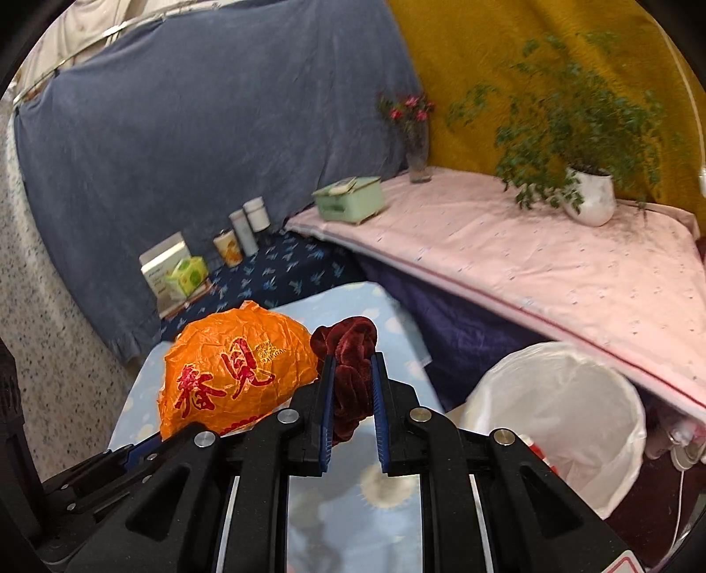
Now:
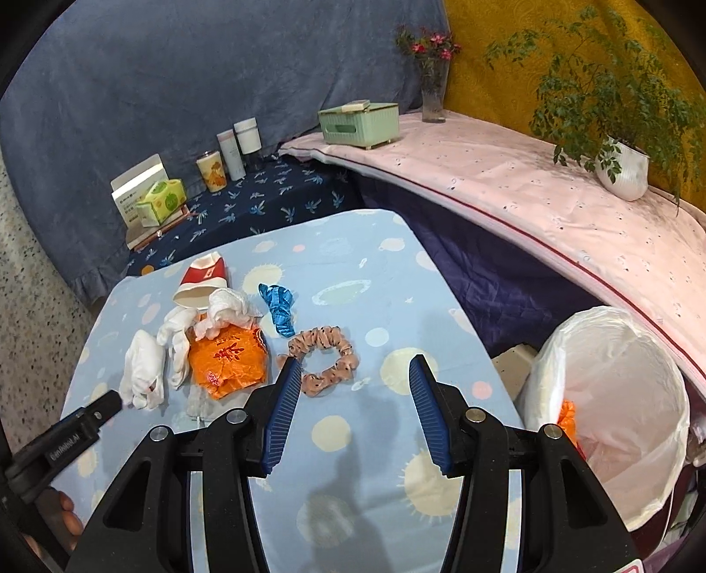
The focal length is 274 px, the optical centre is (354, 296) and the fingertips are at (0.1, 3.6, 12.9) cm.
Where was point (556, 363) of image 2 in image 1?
[482, 399]
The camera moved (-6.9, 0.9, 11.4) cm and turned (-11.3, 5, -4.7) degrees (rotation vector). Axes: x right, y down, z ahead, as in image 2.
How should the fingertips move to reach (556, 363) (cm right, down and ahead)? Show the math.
In image 1: (482, 399)
Lens distortion: too large to triangulate
Estimated depth ≈ 19.6 cm
Right of the camera ≈ 18.5 cm
Down from the camera ≈ 6.2 cm
Offset = (right, down, depth) − fingertips = (18.5, 6.2, 19.6) − (0.1, 3.6, 12.9) = (18.4, 2.6, 6.7) cm
Would the fingertips close on that exact spot? no
